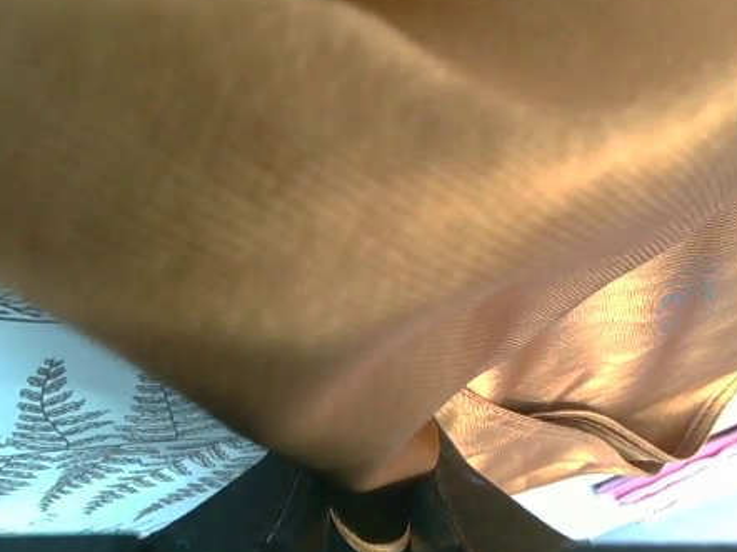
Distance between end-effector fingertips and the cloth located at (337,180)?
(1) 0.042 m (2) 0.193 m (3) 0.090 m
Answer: 3
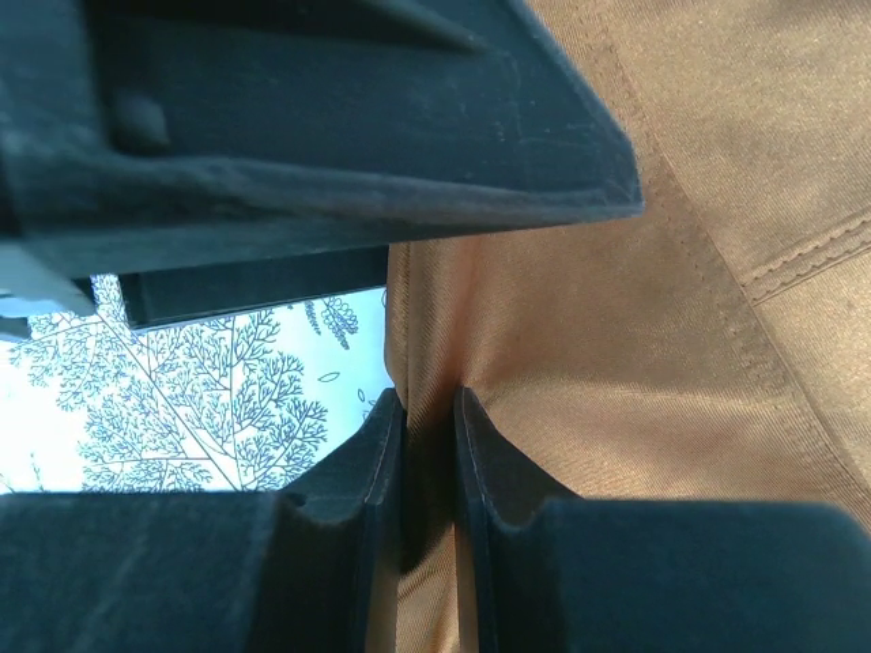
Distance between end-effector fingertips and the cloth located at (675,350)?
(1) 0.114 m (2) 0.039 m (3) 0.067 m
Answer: 3
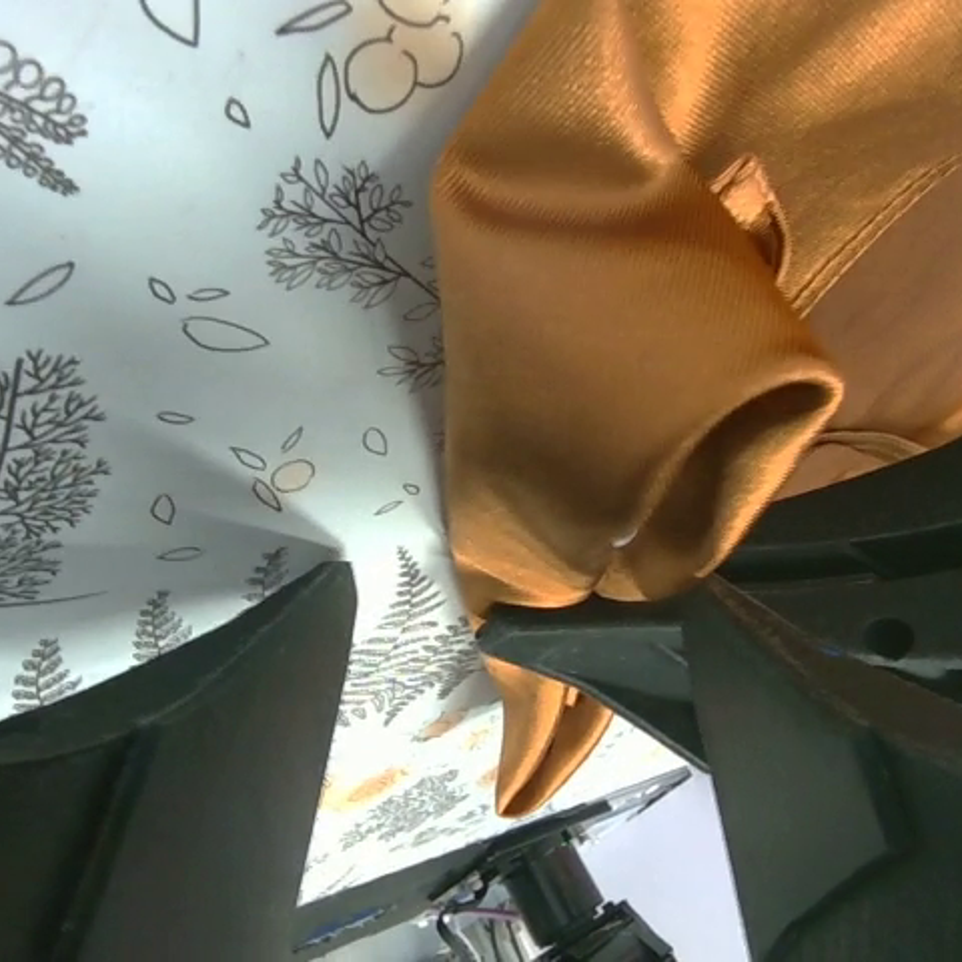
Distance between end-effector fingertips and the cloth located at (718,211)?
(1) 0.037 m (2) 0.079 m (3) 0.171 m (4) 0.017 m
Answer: 2
